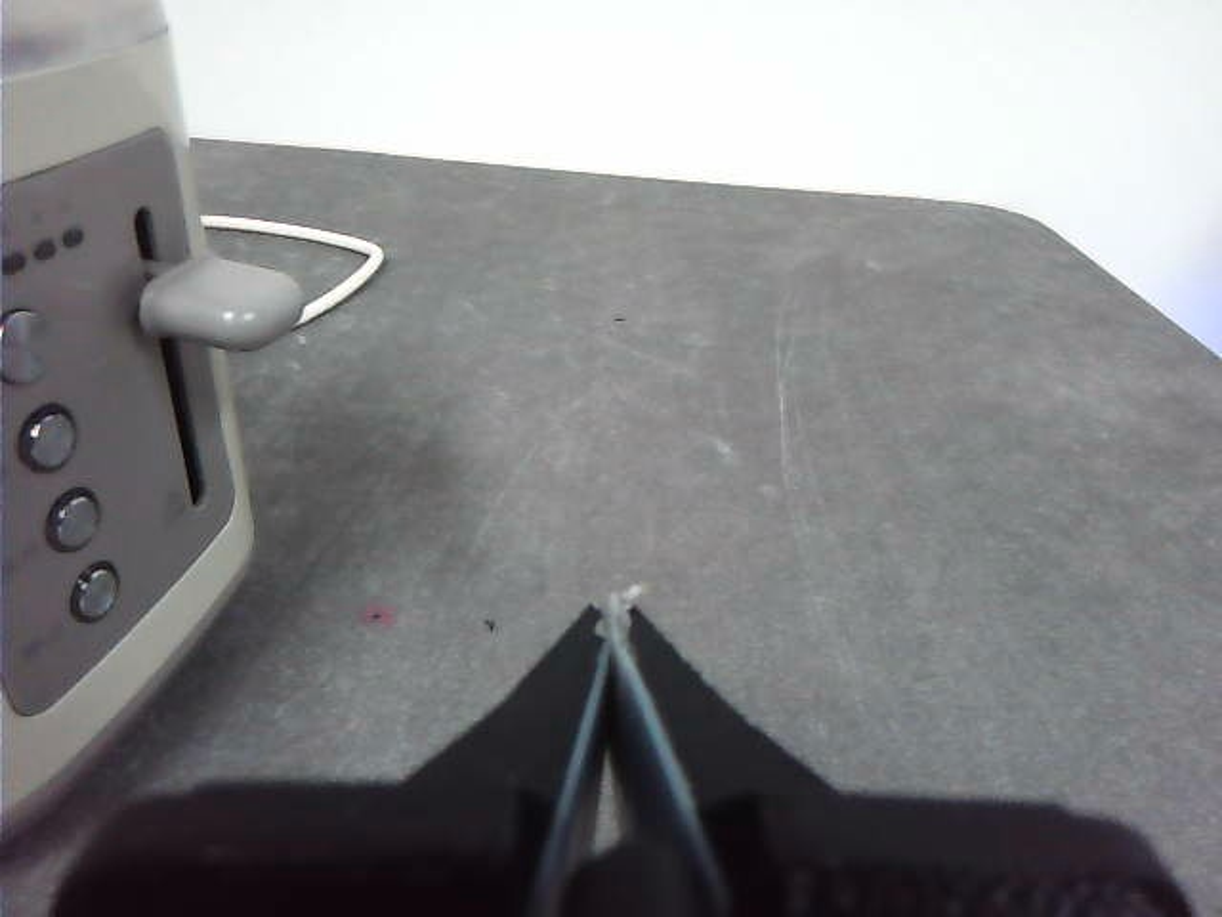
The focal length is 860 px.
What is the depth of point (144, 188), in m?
0.19
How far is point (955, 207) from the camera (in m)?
0.74
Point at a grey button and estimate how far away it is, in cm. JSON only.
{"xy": [23, 329], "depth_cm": 16.5}
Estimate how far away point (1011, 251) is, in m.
0.66
